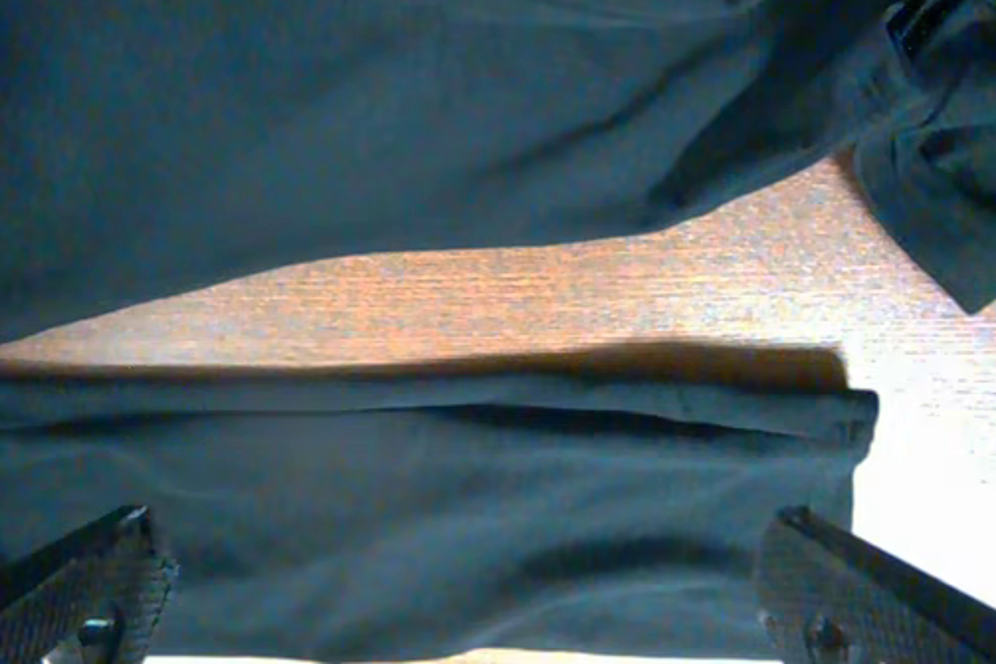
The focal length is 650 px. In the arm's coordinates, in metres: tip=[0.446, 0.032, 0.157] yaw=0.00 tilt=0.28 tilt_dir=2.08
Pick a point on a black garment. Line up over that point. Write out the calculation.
Black garment: at (412, 518)
Spot straight below the gripper: (521, 319)
Error right in the picture ≈ -0.044 m
Error up in the picture ≈ -0.088 m
Picture right, in the arm's axes = (cos(yaw), sin(yaw)) = (cos(0.00), sin(0.00)) = (1.000, 0.000)
Picture up, in the arm's axes = (-sin(yaw), cos(yaw)) = (0.000, 1.000)
Move = error right * picture right + error up * picture up = -0.044 * (1.000, 0.000) + (-0.088) * (0.000, 1.000) = (-0.044, -0.088) m
Target = tip + move = (0.446, 0.032) + (-0.044, -0.088) = (0.402, -0.056) m
Length of the move = sqrt((-0.044)^2 + (-0.088)^2) = 0.098 m
Lined up before the move (within 0.02 m)? 0.098 >= 0.02, so no
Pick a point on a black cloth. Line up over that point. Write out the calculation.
Black cloth: at (143, 125)
Spot straight below the gripper: (521, 319)
Error right in the picture ≈ -0.153 m
Error up in the picture ≈ 0.074 m
Picture right, in the arm's axes = (cos(yaw), sin(yaw)) = (cos(0.00), sin(0.00)) = (1.000, 0.000)
Picture up, in the arm's axes = (-sin(yaw), cos(yaw)) = (0.000, 1.000)
Move = error right * picture right + error up * picture up = -0.153 * (1.000, 0.000) + 0.074 * (0.000, 1.000) = (-0.153, 0.074) m
Target = tip + move = (0.446, 0.032) + (-0.153, 0.074) = (0.293, 0.106) m
Length of the move = sqrt((-0.153)^2 + 0.074^2) = 0.170 m
Lined up before the move (within 0.02 m)? 0.170 >= 0.02, so no
